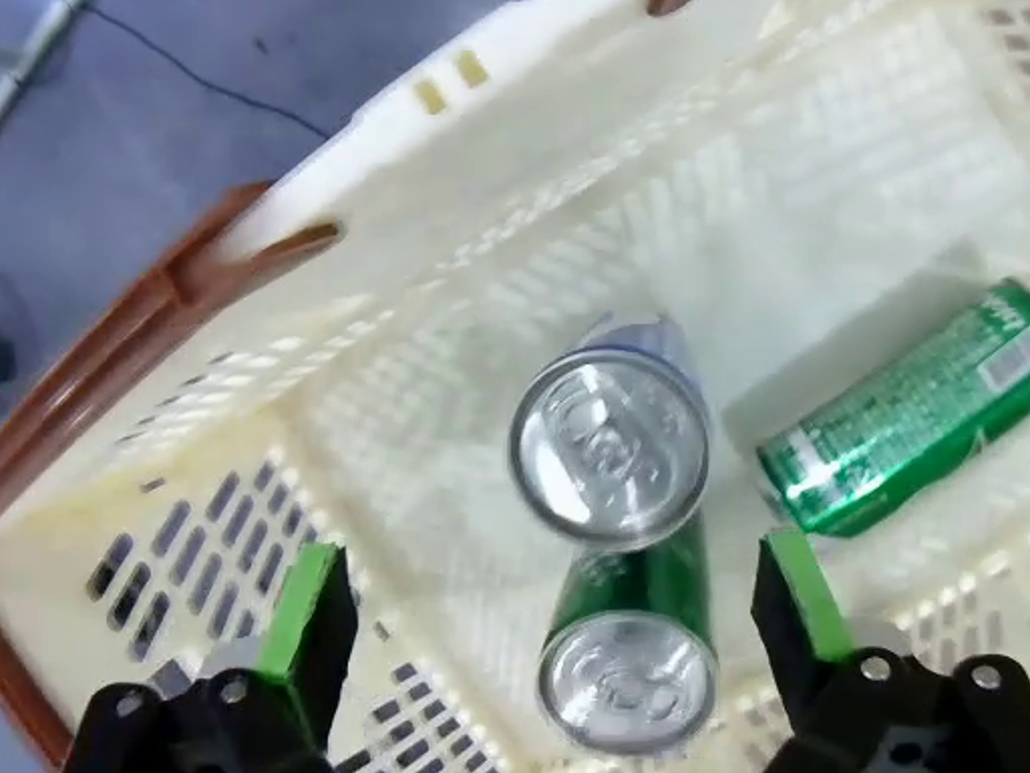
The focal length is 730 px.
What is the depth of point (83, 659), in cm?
16.6
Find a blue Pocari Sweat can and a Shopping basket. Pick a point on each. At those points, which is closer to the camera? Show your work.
Blue Pocari Sweat can: pixel (608, 435), depth ≈ 17.8 cm
Shopping basket: pixel (904, 83), depth ≈ 26.6 cm
Depths: 17.8 < 26.6
Closer to the camera: blue Pocari Sweat can
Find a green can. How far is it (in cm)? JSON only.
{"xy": [926, 411], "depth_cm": 24.2}
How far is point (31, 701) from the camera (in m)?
0.14
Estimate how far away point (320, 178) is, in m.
0.11
